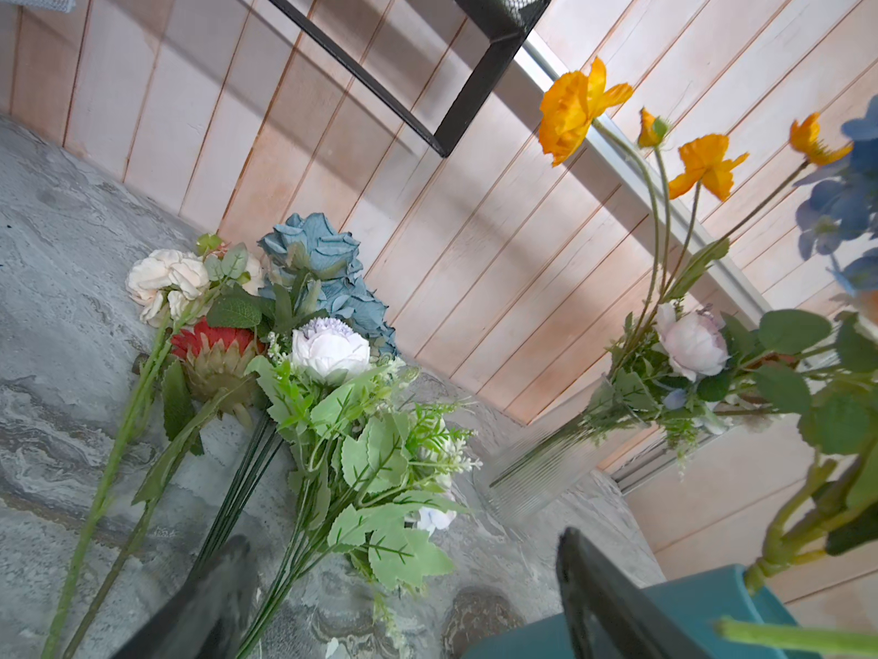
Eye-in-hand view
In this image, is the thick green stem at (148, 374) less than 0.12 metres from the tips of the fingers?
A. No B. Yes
A
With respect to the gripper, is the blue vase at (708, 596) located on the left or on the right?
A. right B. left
A
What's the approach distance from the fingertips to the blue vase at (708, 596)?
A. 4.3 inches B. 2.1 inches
B
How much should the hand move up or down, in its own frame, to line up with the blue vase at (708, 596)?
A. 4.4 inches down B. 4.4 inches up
A
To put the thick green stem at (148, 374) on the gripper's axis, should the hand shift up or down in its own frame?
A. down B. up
A
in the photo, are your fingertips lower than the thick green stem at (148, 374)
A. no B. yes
B
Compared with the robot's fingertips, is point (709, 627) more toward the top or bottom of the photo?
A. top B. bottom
B
